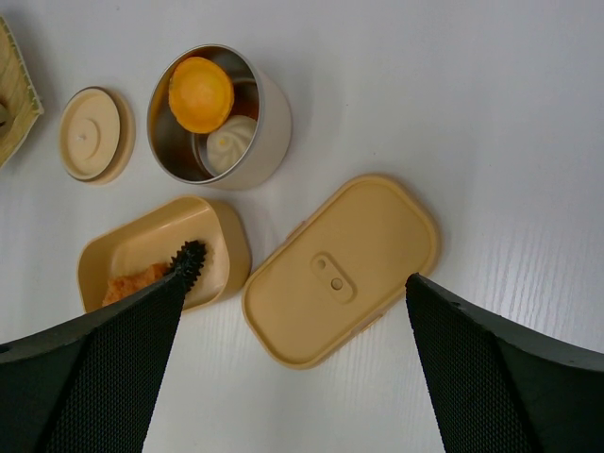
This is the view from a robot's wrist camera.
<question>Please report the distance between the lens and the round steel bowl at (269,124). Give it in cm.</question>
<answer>29.0</answer>
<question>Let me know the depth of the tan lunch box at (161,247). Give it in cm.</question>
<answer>38.6</answer>
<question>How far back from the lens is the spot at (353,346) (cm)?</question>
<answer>31.1</answer>
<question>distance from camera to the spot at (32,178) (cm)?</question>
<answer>48.2</answer>
